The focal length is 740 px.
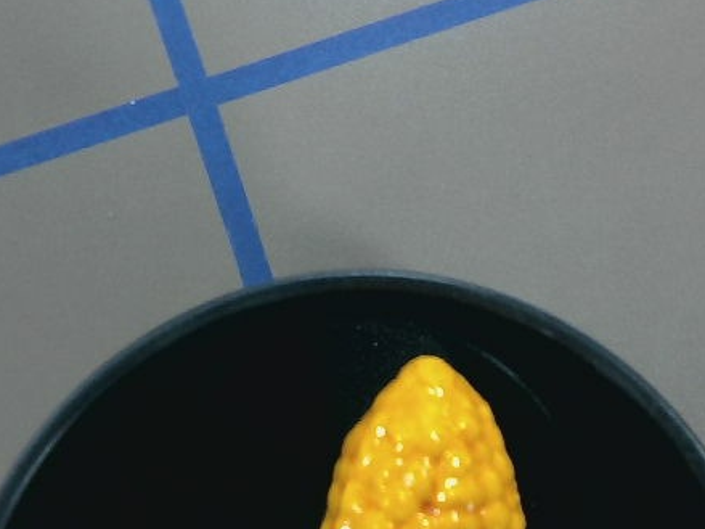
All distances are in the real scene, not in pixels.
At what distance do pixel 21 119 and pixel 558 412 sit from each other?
0.196 metres

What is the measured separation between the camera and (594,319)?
0.802 ft

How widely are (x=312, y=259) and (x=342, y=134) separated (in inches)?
1.69

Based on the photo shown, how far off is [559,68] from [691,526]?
147 millimetres

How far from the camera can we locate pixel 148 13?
0.247 metres

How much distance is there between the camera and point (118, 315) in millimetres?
242

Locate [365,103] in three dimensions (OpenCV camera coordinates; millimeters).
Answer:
(4, -54, 247)

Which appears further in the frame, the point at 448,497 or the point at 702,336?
the point at 702,336

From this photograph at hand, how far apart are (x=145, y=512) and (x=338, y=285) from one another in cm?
11.5

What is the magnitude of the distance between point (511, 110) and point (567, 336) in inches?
4.32

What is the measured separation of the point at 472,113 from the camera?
247mm

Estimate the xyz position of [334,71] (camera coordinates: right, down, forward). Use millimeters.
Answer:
(-6, -65, 247)

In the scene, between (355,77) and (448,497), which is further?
(355,77)

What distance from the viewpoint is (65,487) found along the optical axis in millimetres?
177

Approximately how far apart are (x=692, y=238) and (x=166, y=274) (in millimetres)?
175

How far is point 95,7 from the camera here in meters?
0.247

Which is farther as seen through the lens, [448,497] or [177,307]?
[177,307]

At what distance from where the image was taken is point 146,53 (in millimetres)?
247

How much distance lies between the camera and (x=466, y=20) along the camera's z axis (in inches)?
9.80

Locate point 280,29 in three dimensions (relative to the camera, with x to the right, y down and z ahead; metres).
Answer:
(-0.024, -0.079, 0.248)

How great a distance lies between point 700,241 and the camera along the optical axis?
0.246 metres
